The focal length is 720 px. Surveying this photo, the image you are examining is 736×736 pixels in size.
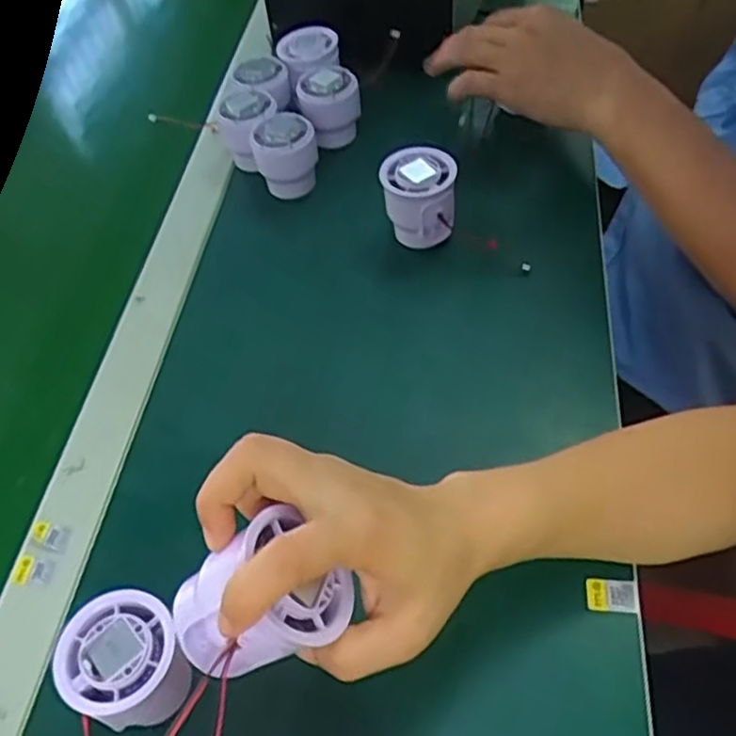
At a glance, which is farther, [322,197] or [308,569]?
[322,197]

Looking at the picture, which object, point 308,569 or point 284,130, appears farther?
point 284,130

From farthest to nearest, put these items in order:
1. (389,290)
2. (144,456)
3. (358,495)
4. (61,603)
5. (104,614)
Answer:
(389,290), (144,456), (61,603), (104,614), (358,495)

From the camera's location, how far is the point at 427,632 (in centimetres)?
27.6

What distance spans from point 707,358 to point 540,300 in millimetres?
190

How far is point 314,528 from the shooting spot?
253 millimetres

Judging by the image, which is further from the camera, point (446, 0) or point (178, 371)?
point (446, 0)

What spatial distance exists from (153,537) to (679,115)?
0.428 meters

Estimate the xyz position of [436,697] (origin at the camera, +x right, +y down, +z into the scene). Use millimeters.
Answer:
(33, 158, 346)

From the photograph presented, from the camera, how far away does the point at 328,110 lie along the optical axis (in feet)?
1.898

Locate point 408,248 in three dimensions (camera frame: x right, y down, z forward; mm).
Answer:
(30, -89, 543)

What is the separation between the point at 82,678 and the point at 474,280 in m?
0.350

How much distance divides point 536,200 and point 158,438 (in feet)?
1.040

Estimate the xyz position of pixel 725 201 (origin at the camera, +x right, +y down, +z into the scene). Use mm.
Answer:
(230, -107, 466)

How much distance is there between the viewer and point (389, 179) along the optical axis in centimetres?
50.8

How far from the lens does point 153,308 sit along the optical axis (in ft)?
1.679

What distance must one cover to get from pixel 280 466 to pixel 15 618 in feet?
0.724

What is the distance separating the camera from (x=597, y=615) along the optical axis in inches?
14.37

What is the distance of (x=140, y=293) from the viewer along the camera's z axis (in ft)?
1.744

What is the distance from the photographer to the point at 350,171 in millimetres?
598

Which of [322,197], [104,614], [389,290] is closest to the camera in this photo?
[104,614]

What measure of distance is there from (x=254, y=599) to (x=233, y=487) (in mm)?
44

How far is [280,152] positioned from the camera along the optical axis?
0.545 metres
